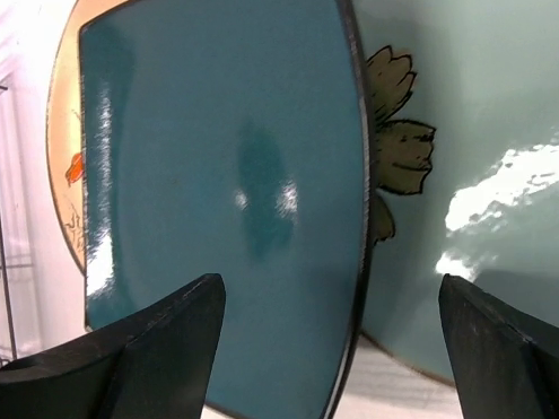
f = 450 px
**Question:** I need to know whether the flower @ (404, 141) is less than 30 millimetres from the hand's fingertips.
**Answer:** no

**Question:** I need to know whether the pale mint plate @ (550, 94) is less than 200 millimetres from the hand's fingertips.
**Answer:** yes

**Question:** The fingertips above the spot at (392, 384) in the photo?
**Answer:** yes

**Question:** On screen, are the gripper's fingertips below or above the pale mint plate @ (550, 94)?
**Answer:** below

